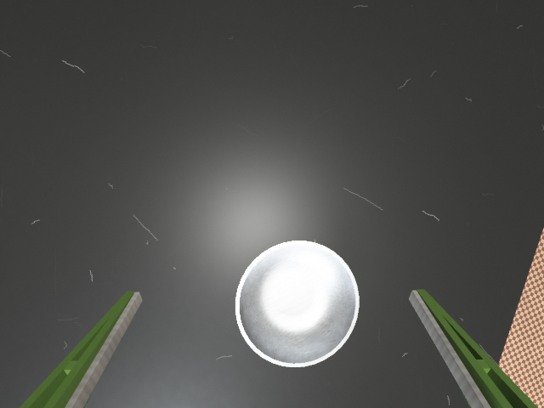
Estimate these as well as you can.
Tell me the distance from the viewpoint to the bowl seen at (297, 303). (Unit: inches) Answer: ~9.1 in.
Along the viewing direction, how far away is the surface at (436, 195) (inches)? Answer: ~9.9 in.
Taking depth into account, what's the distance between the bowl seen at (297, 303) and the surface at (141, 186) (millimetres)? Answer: ~175 mm.
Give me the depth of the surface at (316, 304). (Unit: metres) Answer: ~0.233 m.
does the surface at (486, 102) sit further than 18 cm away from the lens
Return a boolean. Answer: True
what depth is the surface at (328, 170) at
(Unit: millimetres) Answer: ~240 mm.
